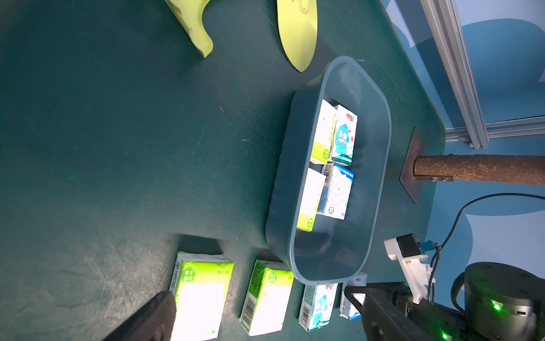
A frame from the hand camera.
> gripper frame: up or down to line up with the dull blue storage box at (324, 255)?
Down
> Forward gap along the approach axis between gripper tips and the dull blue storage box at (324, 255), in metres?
About 0.149 m
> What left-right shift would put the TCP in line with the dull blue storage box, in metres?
Right: 0.084 m
